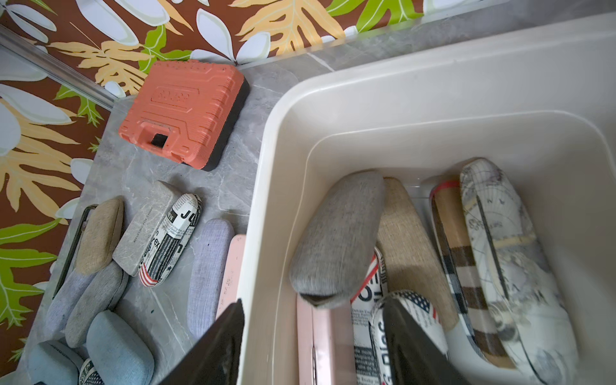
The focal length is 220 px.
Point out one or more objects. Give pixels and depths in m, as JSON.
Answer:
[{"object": "blurred grey case", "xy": [337, 239], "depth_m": 0.157}]

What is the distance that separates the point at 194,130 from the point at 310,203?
293 millimetres

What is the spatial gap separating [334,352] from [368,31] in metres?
0.45

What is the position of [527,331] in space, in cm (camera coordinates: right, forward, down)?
(14.0, 13.7, 8.3)

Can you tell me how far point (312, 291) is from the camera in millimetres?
142

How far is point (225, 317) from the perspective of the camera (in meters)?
0.08

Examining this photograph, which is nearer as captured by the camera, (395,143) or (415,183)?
(395,143)

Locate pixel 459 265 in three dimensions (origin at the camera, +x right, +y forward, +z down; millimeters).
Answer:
(142, 200, 63)

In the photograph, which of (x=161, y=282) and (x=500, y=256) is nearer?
(x=500, y=256)

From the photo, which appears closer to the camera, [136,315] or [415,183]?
[415,183]

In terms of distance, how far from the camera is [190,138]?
0.38 m

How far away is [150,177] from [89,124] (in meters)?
0.37

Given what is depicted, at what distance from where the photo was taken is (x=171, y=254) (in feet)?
1.19

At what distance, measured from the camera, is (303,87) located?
161mm

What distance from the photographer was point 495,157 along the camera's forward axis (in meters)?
0.19

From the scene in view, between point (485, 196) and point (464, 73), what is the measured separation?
101 millimetres

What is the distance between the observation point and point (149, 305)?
38.4 centimetres

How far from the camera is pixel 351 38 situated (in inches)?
15.73
